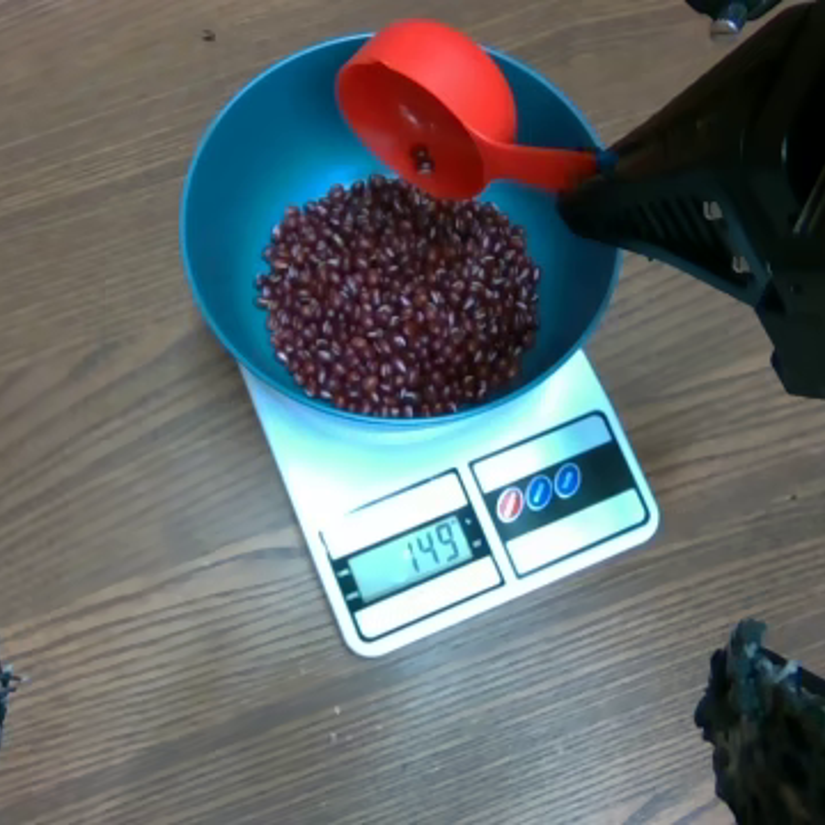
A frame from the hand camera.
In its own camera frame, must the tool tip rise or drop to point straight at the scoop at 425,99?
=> Up.
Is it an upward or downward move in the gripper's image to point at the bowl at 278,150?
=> Up.
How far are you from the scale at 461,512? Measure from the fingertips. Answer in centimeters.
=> About 24.1 centimeters.
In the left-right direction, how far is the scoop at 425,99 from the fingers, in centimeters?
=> 1.9 centimeters right.
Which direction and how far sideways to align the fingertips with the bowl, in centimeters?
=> 3.8 centimeters left.
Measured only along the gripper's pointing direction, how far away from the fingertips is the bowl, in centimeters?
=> About 27.1 centimeters.
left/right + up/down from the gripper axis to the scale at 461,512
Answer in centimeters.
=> 4.3 centimeters right, then 11.3 centimeters down.
